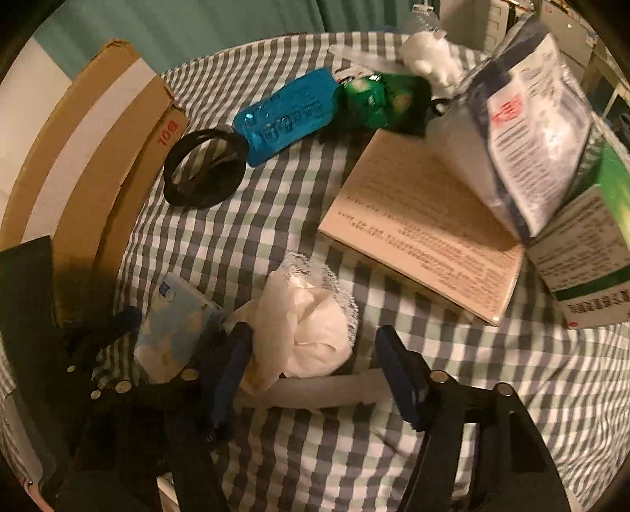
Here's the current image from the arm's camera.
the tan box near (425,229) camera distance (millimeters): 101
crumpled white tissue wad pixel: (307,327)
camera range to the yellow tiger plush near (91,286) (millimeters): Not in view.
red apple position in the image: No red apple visible.
